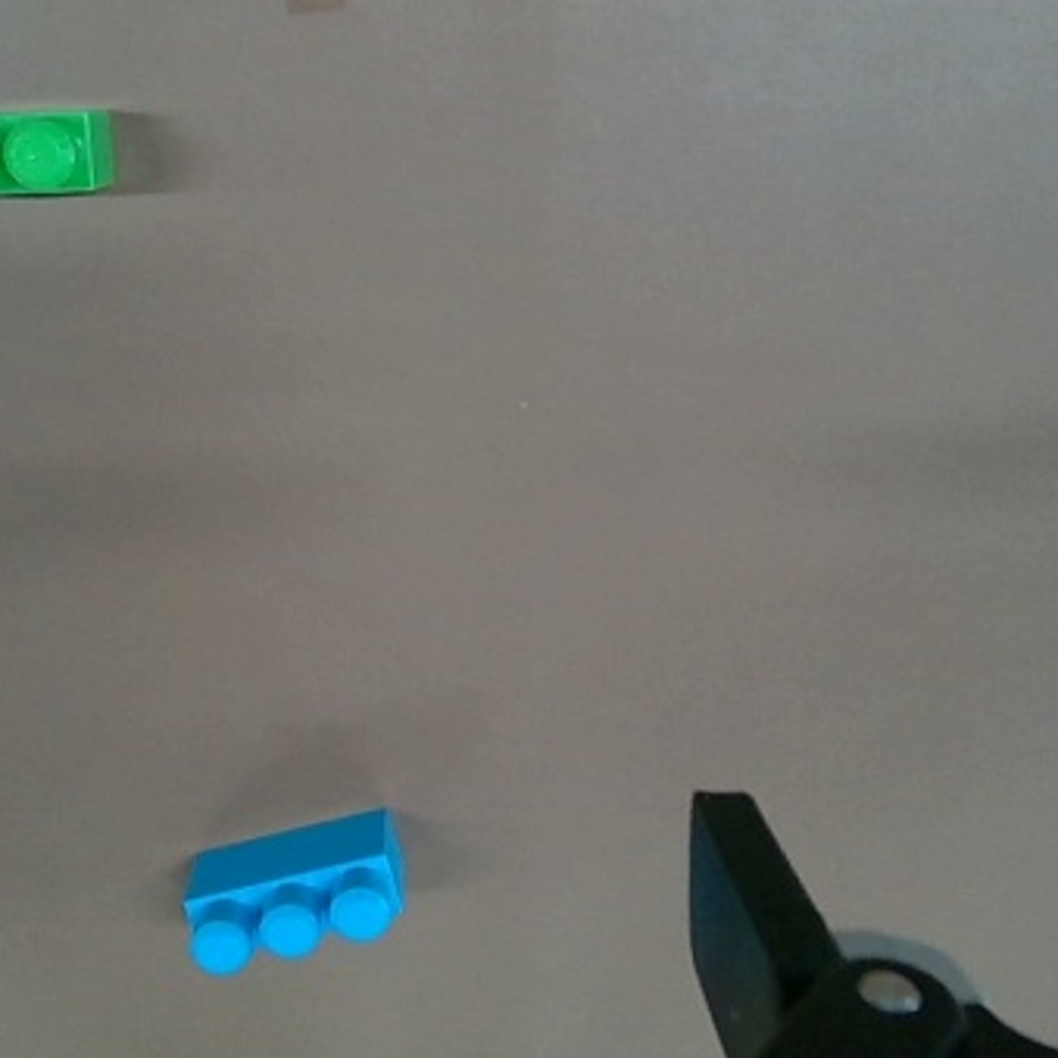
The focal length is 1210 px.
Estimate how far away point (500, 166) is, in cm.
50.7
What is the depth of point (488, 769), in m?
0.57
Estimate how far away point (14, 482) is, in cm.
53.4
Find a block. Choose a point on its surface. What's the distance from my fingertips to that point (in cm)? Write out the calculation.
Where the fingertips would meet: at (339, 820), depth ~ 16.4 cm
Block: at (291, 887), depth ~ 54.0 cm
Forward = object depth - fingertip depth = 54.0 - 16.4 = 37.6 cm
Right of the fingertips ~ -4.5 cm
Down from the fingertips ~ 17.3 cm
Total distance = sqrt(forward**2 + right**2 + down**2) = sqrt(37.6**2 + (-4.5)**2 + 17.3**2) = 41.6 cm
